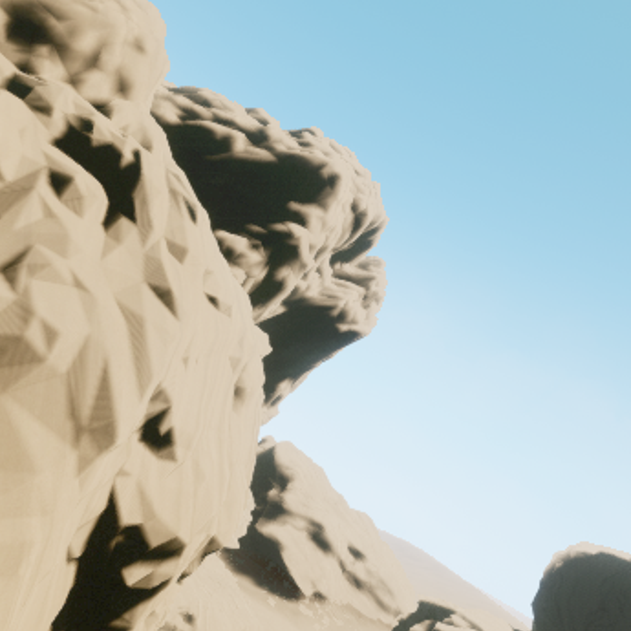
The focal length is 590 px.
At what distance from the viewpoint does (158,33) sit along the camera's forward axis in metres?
26.3

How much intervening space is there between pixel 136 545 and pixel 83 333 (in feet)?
19.5

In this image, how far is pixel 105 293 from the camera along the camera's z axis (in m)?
14.4

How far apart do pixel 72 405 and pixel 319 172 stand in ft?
96.7

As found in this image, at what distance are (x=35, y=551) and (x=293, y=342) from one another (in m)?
37.3

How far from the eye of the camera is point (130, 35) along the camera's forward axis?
23.3 meters

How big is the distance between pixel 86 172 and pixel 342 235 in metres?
30.5

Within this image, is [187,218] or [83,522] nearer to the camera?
[83,522]

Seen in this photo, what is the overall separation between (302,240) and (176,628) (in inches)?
1533

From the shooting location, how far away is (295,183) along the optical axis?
3814cm

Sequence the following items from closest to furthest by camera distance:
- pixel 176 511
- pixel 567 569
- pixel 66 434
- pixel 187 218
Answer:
pixel 66 434 → pixel 176 511 → pixel 187 218 → pixel 567 569

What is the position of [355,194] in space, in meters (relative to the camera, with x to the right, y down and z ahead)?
(3.15, -9.90, 45.83)

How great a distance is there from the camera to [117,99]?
20963mm

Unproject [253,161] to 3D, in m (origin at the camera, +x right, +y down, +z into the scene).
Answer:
(-4.01, -10.02, 36.43)

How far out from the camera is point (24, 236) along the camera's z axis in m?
13.7

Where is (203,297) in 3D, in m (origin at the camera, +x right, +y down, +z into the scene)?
(-3.45, -0.69, 17.99)

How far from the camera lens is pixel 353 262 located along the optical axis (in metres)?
54.4

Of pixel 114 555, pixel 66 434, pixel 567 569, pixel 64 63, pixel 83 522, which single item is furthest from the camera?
pixel 567 569

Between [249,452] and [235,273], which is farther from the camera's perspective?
[235,273]

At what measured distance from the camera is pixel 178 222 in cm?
1808

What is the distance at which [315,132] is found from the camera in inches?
1766

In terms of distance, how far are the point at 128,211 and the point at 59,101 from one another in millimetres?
4690
